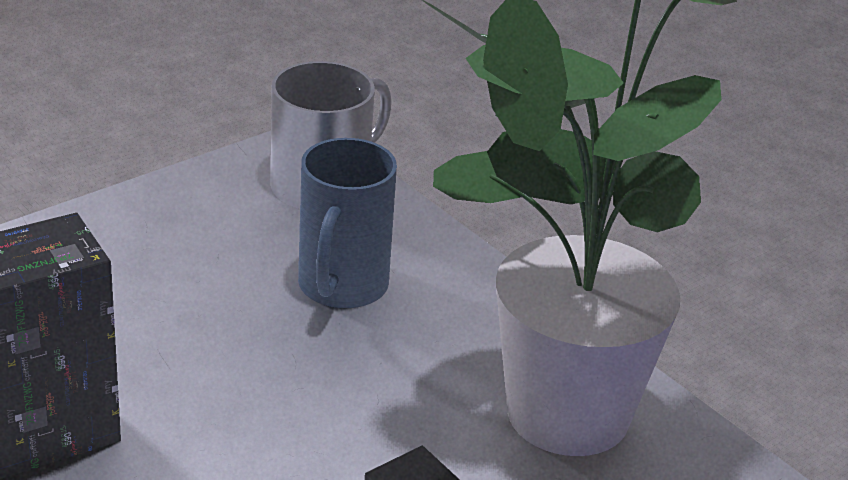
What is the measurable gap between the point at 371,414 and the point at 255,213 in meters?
0.276

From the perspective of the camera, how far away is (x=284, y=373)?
1.227m

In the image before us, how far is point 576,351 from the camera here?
3.591 feet

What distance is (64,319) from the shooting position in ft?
3.503

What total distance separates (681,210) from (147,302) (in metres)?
0.465

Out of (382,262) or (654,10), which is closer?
(382,262)

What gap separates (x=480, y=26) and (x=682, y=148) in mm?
609

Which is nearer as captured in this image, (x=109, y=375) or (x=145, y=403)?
(x=109, y=375)

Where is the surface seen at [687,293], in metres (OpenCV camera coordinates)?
(0.460, 0.093, 2.814)

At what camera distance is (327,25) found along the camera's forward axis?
11.592ft

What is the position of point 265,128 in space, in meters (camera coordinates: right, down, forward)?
(-0.311, -0.219, 3.167)

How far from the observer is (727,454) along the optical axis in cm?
118.6

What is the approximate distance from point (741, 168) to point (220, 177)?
1.903 meters

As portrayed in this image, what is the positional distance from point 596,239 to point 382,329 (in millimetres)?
235

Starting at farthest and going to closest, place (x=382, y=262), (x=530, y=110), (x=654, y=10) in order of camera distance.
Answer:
(x=654, y=10), (x=382, y=262), (x=530, y=110)

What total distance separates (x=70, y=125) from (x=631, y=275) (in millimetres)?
2153

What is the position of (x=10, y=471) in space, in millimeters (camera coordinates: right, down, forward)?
(-286, 160, 1115)

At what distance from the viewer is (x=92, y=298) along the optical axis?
107.0 centimetres

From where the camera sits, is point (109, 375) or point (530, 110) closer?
point (530, 110)

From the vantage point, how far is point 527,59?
0.946m

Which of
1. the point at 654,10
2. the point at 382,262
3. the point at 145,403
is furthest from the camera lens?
the point at 654,10

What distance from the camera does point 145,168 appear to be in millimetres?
3022

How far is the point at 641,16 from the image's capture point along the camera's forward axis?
12.039 ft
